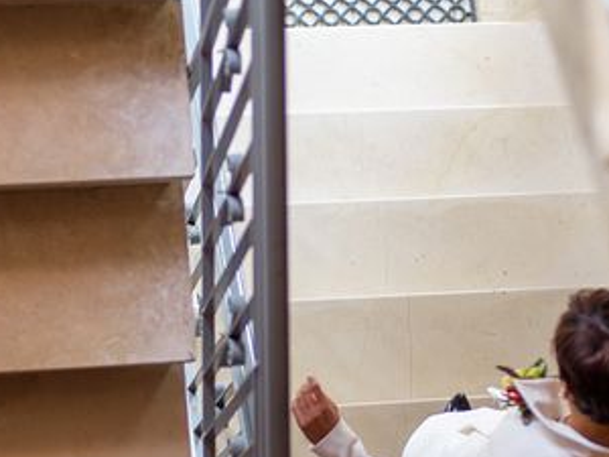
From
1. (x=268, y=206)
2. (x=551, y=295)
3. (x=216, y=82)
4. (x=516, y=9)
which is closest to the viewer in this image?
(x=268, y=206)

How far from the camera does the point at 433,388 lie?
348 centimetres

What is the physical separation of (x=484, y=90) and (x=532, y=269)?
684mm

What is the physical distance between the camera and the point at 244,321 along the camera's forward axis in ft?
7.76

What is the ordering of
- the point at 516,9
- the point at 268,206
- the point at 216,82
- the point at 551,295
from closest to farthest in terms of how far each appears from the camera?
the point at 268,206 < the point at 216,82 < the point at 551,295 < the point at 516,9

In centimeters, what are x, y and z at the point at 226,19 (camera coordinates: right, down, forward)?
(-13, -34, 233)

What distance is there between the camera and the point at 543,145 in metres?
3.94

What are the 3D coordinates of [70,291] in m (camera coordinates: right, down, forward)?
(-0.44, 0.12, 2.69)

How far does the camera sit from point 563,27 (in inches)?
59.9

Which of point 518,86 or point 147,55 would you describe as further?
point 518,86

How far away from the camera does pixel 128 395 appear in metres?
2.80

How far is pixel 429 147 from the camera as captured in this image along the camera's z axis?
389 cm

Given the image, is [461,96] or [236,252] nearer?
[236,252]

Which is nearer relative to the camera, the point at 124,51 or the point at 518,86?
the point at 124,51

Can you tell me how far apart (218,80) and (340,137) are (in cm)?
138

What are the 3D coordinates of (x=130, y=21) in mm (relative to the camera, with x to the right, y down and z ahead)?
(-325, -388, 2703)

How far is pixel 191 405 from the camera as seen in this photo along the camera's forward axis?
344 centimetres

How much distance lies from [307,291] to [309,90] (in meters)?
0.71

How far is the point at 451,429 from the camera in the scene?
3.02 m

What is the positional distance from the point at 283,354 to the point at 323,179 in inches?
69.4

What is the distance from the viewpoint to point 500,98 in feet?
13.6

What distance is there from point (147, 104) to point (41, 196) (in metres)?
0.30

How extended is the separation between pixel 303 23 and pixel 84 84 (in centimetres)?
177
